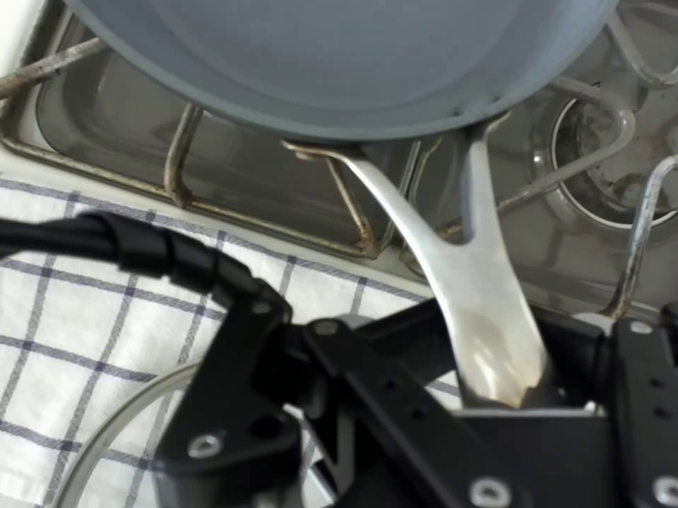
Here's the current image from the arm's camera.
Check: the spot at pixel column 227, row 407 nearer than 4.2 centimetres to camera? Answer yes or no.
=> no
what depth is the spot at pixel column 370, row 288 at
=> 26.3 centimetres
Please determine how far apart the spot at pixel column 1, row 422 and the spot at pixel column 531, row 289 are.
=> 27.6 centimetres
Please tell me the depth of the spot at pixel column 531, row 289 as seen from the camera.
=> 28.2 centimetres
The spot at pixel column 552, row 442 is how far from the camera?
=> 8.5 centimetres
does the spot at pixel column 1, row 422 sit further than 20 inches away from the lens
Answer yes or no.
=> no
